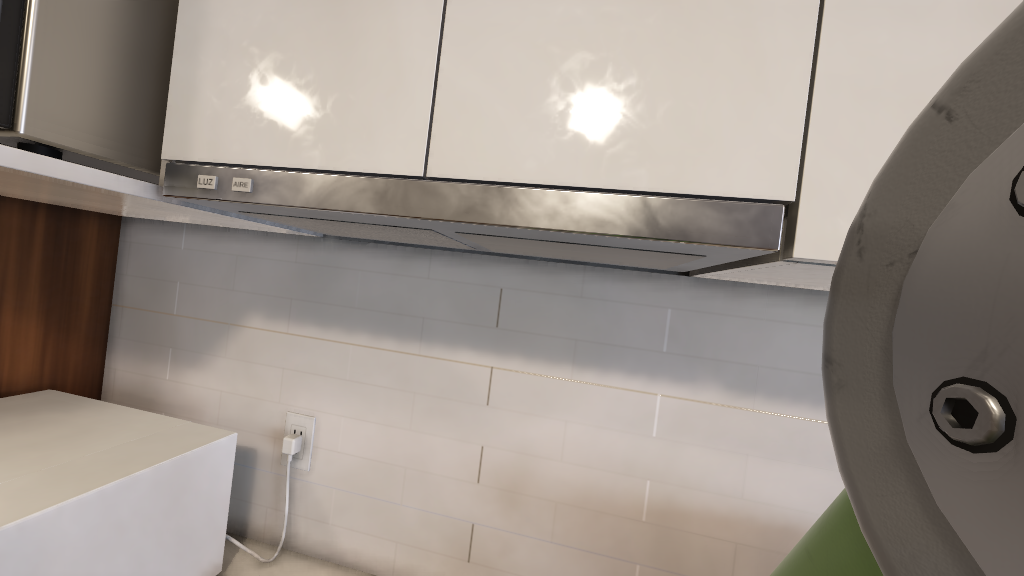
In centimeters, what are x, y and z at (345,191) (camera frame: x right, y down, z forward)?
(-18.5, -10.7, 40.5)

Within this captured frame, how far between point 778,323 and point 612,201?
0.45m

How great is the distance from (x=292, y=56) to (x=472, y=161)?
0.26m

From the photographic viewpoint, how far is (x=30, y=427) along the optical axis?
61.1 centimetres

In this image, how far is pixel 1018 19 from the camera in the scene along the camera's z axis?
0.05 m

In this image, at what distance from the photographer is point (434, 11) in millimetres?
393

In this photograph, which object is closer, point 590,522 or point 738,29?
point 738,29

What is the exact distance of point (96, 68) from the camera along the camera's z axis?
1.396ft

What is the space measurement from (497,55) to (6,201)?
1.00m

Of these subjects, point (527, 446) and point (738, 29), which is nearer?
point (738, 29)

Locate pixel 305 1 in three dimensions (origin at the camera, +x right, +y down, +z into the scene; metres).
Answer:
(-0.239, -0.332, 0.423)

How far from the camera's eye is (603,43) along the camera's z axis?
360mm

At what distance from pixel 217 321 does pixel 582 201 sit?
867 millimetres

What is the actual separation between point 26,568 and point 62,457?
170mm

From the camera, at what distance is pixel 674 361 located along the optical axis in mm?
633

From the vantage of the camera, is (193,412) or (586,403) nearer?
(586,403)

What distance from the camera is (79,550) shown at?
47.1 cm

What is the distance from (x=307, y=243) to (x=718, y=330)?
81.4 cm

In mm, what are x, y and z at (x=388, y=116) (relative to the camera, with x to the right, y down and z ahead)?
(-136, -188, 401)

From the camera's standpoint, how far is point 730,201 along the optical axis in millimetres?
333

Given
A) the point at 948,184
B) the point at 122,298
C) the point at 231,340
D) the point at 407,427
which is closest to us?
the point at 948,184

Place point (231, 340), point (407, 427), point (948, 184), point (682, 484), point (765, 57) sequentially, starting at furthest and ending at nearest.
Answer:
1. point (231, 340)
2. point (407, 427)
3. point (682, 484)
4. point (765, 57)
5. point (948, 184)

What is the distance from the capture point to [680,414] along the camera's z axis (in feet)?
2.06
